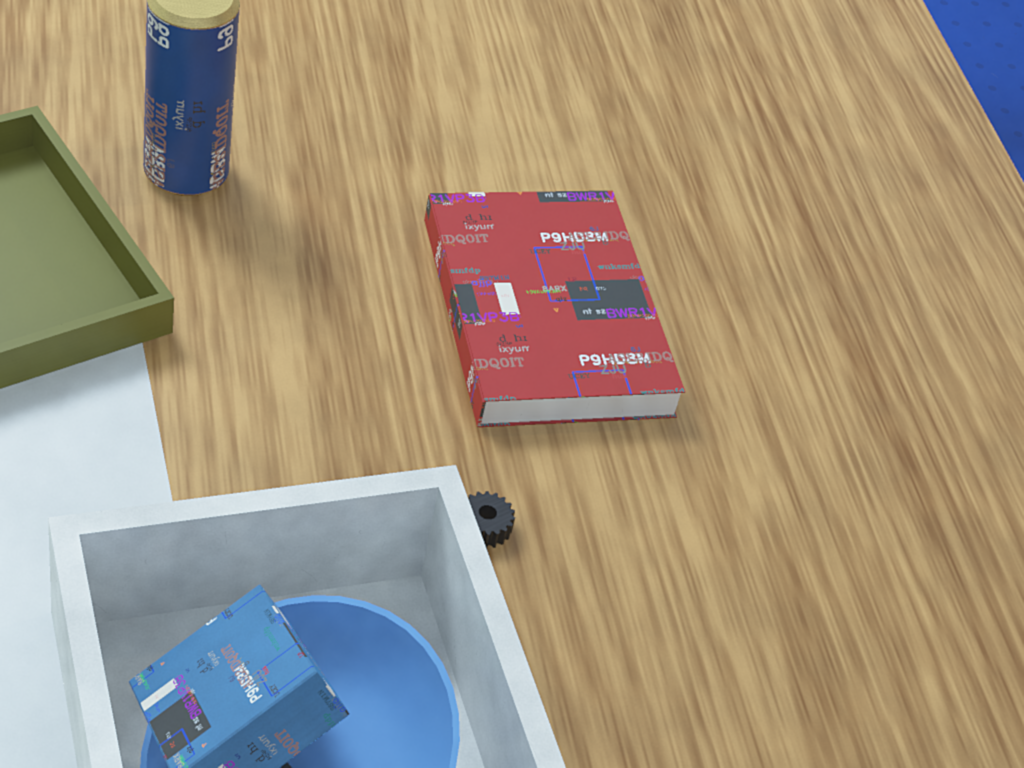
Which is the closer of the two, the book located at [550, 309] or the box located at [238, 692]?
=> The box
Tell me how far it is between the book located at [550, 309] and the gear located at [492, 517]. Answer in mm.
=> 153 millimeters
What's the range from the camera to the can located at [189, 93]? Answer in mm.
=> 1082 millimeters
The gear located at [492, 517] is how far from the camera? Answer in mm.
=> 1000 millimeters
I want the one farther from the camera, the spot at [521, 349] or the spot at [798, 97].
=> The spot at [798, 97]
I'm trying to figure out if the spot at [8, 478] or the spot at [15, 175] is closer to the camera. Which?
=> The spot at [8, 478]
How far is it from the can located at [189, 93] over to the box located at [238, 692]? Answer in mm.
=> 433 millimeters
